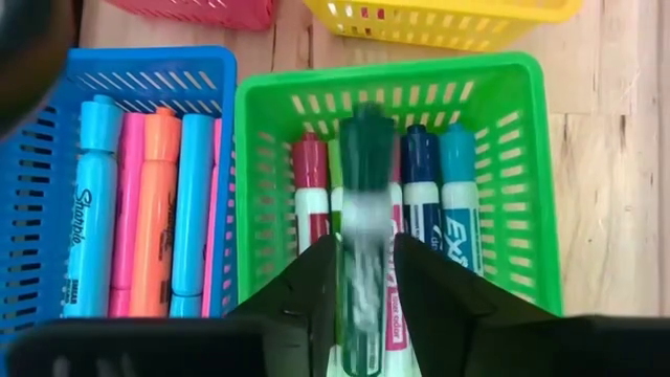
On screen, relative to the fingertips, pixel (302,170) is higher.
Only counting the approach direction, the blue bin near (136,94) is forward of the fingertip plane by 0.076 metres.
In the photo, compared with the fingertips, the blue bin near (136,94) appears higher.
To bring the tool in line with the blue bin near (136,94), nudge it left.
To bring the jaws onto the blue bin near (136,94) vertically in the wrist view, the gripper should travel 0.044 metres up.
